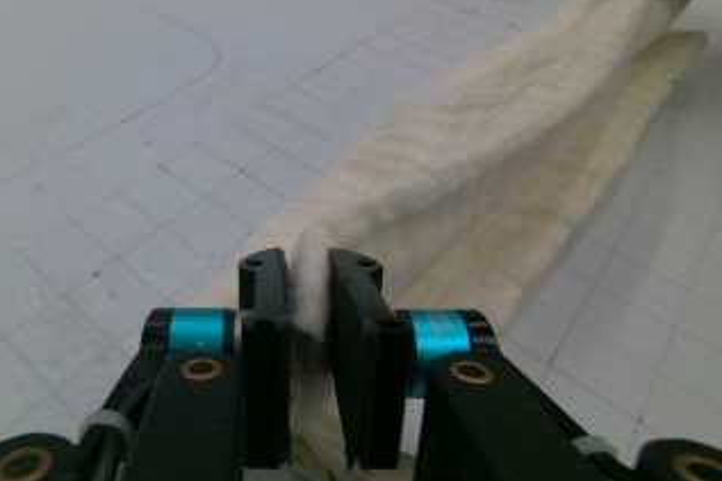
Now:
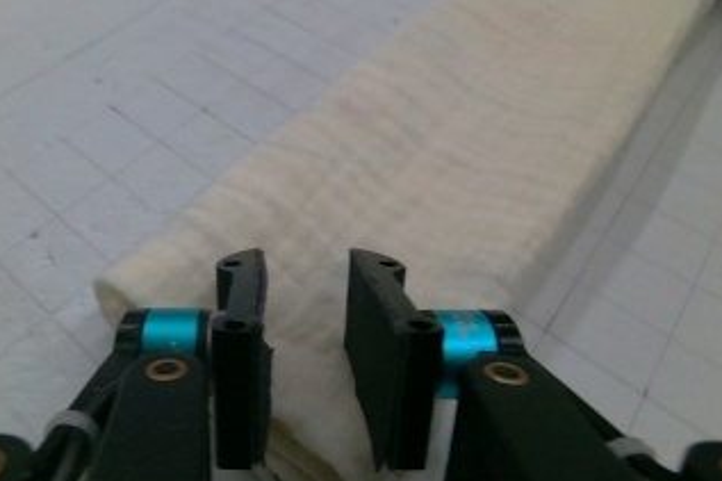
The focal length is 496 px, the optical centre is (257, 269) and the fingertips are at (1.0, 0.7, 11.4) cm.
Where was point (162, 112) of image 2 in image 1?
[205, 172]
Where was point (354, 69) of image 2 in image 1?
[367, 136]
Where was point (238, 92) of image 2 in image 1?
[270, 156]
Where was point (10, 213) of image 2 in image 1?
[74, 255]
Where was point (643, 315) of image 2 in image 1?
[633, 353]
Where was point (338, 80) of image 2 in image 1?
[358, 148]
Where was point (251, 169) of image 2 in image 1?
[285, 219]
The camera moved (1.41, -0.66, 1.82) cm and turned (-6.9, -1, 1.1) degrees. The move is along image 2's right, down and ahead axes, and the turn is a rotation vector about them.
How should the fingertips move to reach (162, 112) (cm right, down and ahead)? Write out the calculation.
Match in image 1: (205, 172)
Lens distortion: small
With the camera's turn undone = (205, 172) rotated by (6.9, 1, -1.1) degrees = (210, 109)
Shift in x = 210 − 162 = 48 px
Pixels from centre = 210 − 257 = -47 px
Depth = (focal length × move right − pixels from centre × move ahead) / shift = (496 × 1.41 − (-47) × 1.82) / 48 = (699.36 − (-85.54)) / 48 = 784.9 / 48 = 16.4 cm
Right of the camera = (x − centre x) × depth / focal length = (162 − 257) × 16.4 / 496 = -3.1 cm
Down from the camera = (y − centre y) × depth / focal length = (112 − 269) × 16.4 / 496 = -5.2 cm
Offset = (right, down, depth) − fingertips = (-3.1, -5.2, 16.4) − (1.0, 0.7, 11.4) = (-4.1, -5.9, 5.0) cm
Is that point where the fingertips would close? no
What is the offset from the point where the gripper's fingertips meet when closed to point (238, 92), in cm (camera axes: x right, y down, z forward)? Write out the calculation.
Match in image 1: (270, 156)
Lens distortion: small
With the camera's turn undone = (270, 156) rotated by (6.9, 1, -1.1) degrees = (276, 91)
Shift in x = 276 − 238 = 38 px
Pixels from centre = 276 − 257 = 19 px
Depth = (focal length × move right − pixels from centre × move ahead) / shift = (496 × 1.41 − 19 × 1.82) / 38 = (699.36 − 34.58) / 38 = 664.78 / 38 = 17.5 cm
Right of the camera = (x − centre x) × depth / focal length = (238 − 257) × 17.5 / 496 = -0.7 cm
Down from the camera = (y − centre y) × depth / focal length = (92 − 269) × 17.5 / 496 = -6.2 cm
Offset = (right, down, depth) − fingertips = (-0.7, -6.2, 17.5) − (1.0, 0.7, 11.4) = (-1.7, -6.9, 6.1) cm
Is that point where the fingertips would close? no
